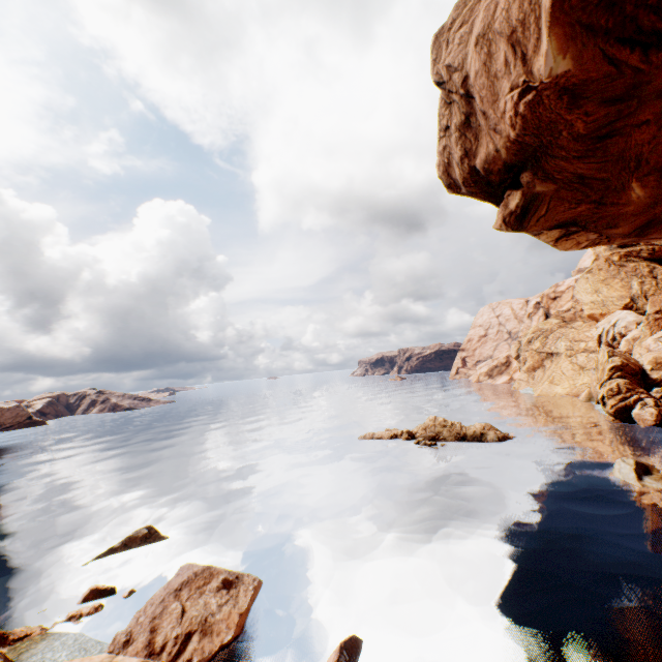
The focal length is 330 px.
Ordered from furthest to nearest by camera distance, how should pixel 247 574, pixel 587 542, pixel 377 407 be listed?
1. pixel 377 407
2. pixel 587 542
3. pixel 247 574

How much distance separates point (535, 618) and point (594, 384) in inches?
1931

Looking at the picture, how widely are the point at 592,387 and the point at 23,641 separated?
65310 mm

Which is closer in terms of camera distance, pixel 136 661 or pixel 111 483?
pixel 136 661

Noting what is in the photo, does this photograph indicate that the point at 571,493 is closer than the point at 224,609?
No

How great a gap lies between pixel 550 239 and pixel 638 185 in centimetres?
808

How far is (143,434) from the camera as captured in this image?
64688mm

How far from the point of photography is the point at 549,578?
13969mm

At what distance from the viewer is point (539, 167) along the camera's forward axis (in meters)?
18.0

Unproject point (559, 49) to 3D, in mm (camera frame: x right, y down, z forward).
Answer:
(9098, -11243, 13203)

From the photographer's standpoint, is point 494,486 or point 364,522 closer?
point 364,522

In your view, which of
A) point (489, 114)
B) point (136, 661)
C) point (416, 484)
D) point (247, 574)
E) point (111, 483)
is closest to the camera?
point (136, 661)

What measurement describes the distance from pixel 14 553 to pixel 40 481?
21658mm

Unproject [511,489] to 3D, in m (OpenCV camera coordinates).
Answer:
(12.53, 11.03, 22.98)

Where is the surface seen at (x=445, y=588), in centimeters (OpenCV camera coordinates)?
(485, 1090, 1403)

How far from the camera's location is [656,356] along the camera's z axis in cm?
3884

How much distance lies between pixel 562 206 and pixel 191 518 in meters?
31.4

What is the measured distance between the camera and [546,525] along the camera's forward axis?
18.0 metres

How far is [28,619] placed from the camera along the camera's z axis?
48.4 feet

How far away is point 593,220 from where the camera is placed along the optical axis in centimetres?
1959

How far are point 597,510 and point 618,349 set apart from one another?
155 ft

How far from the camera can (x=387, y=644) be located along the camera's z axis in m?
11.5

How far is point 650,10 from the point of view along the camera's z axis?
37.8ft
